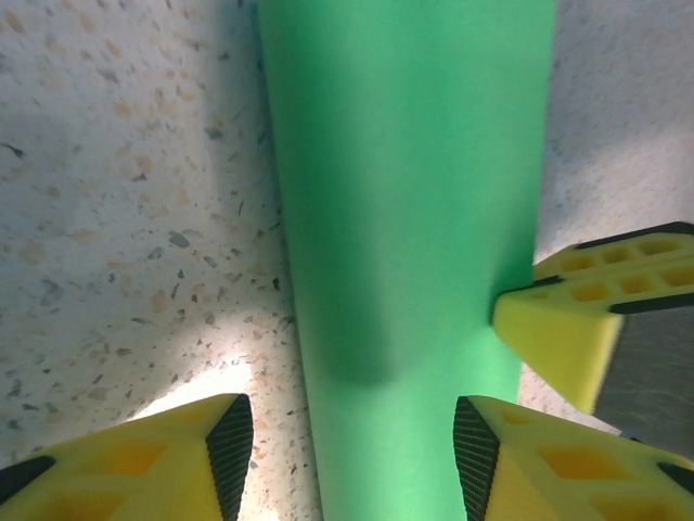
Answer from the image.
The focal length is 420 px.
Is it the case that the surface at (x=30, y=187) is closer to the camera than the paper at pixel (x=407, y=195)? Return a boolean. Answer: true
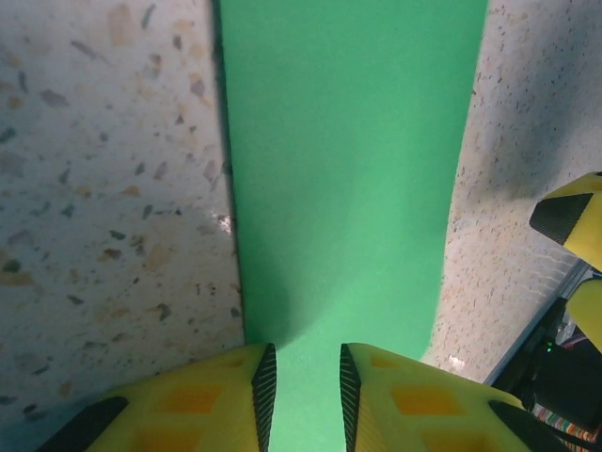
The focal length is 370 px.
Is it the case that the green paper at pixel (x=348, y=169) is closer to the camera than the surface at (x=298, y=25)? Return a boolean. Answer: false
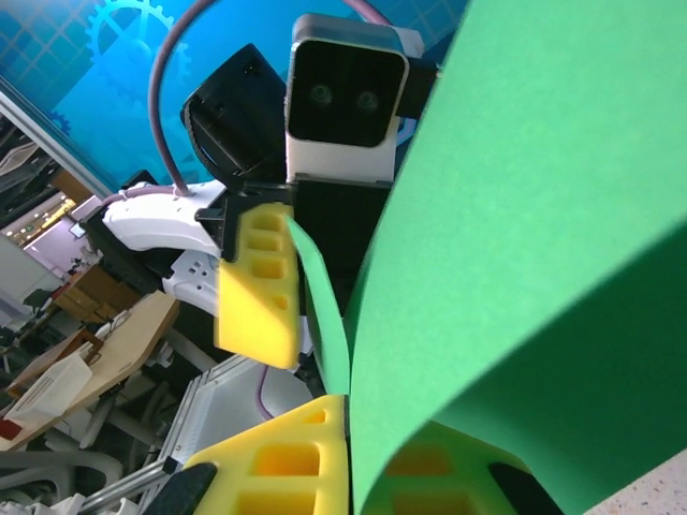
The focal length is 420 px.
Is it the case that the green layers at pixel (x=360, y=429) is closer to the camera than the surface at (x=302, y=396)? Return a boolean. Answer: true
